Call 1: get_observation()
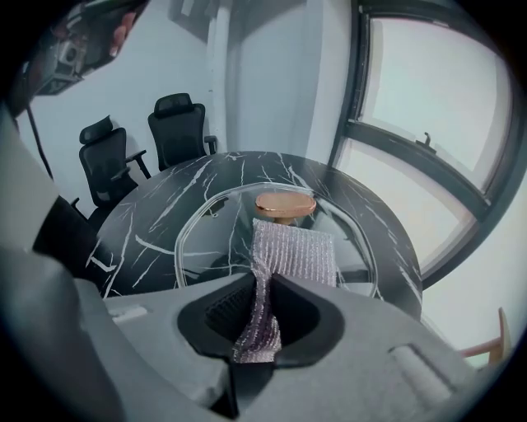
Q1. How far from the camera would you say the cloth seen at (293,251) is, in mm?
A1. 116

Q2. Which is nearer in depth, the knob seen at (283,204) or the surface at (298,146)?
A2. knob seen at (283,204)

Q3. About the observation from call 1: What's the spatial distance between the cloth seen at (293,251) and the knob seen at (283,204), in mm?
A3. 54

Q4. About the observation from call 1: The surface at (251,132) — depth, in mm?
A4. 829

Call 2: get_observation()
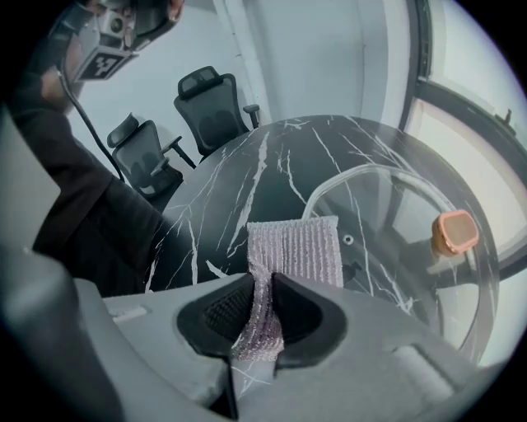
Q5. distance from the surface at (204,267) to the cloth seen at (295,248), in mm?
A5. 117

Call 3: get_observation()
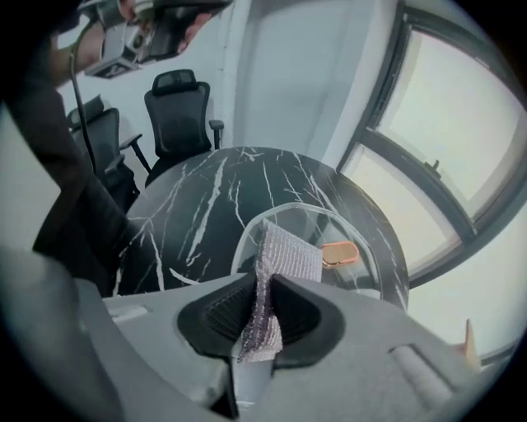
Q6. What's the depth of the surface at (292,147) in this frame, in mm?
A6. 649

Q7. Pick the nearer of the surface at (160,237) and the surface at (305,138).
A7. surface at (160,237)

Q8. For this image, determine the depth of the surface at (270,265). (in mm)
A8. 113

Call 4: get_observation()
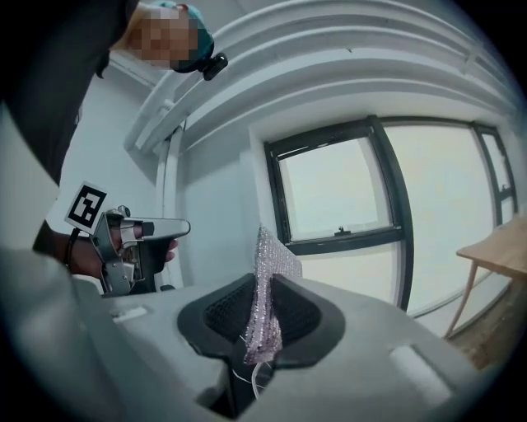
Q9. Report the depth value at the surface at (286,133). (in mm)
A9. 910

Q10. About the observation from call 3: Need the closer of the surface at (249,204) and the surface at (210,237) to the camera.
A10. surface at (210,237)

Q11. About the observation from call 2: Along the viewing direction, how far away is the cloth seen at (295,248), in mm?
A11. 117

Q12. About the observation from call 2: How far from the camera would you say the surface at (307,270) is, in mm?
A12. 110

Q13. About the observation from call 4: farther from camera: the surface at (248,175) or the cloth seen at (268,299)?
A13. surface at (248,175)

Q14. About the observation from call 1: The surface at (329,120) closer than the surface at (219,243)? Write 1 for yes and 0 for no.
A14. 0

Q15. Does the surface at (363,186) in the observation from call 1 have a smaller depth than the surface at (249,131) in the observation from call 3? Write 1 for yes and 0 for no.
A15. 1

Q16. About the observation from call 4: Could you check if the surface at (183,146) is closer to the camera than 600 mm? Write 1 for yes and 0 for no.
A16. 0

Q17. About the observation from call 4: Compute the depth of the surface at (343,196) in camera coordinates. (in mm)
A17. 825

